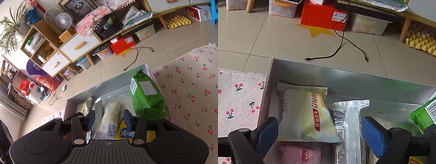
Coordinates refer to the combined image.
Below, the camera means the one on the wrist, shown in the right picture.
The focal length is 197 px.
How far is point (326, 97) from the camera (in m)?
0.24
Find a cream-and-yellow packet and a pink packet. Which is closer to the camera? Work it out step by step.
Cream-and-yellow packet: pixel (305, 114), depth: about 20.0 cm
Pink packet: pixel (302, 159), depth: about 15.8 cm
Depths: 15.8 < 20.0
Answer: pink packet
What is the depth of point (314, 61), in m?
0.79
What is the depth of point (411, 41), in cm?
105.3
